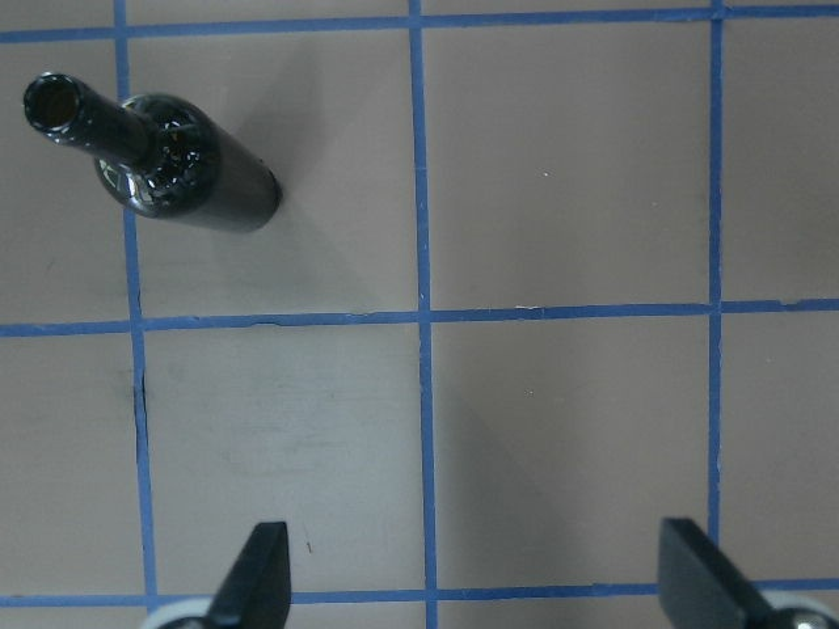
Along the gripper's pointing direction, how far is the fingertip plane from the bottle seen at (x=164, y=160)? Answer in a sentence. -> Counting only the direction the gripper points, the bottle seen at (x=164, y=160) is ahead of the jaw tips by 176 millimetres.
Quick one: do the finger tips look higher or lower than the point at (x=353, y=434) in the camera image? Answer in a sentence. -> In the camera image, the finger tips appear lower than the point at (x=353, y=434).
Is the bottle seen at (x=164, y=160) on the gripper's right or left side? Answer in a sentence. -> For alignment with the bottle seen at (x=164, y=160), the direction of travel is left.
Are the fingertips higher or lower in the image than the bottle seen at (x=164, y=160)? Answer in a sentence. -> The fingertips are lower in the image.
